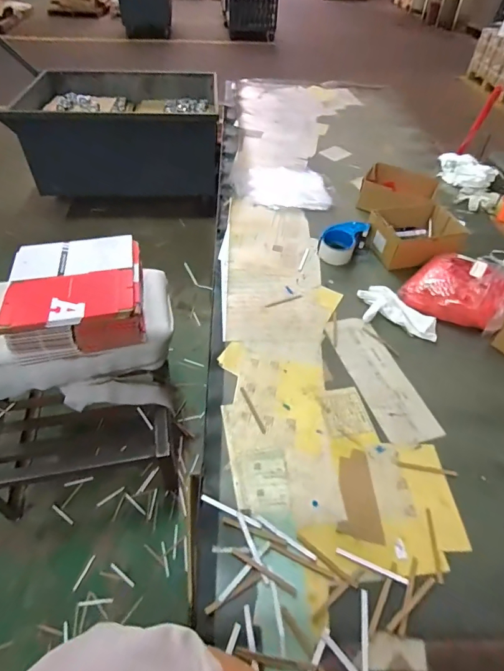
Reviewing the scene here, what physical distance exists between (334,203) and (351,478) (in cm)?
80.0

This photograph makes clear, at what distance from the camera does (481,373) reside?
80.2 centimetres

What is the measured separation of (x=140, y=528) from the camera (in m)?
1.311

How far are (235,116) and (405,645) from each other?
5.396 ft

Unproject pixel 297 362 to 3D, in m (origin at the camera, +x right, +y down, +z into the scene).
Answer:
(0.090, 0.050, 0.783)

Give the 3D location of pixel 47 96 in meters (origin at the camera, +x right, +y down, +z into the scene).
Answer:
(-1.163, -1.366, 2.106)

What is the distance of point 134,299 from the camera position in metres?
1.045

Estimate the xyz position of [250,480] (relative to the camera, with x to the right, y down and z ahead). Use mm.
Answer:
(-3, 224, 634)

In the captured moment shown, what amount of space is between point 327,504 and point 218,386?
267 mm

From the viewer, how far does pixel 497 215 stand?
117.3cm

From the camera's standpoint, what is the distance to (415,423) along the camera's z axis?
0.719m

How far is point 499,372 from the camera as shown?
79.7 centimetres

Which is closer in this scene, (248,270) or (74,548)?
(248,270)

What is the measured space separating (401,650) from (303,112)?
5.667 feet

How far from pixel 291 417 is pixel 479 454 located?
31.6 cm

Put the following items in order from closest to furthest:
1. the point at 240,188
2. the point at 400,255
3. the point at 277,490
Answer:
the point at 277,490 → the point at 400,255 → the point at 240,188

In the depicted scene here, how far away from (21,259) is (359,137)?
50.08 inches

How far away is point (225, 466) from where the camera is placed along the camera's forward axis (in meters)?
0.649

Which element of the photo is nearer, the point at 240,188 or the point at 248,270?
the point at 248,270

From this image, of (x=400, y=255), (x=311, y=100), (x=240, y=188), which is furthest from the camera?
(x=311, y=100)

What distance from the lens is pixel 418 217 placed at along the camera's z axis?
1.045 metres

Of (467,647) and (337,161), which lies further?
(337,161)

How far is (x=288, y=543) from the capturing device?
1.905 feet
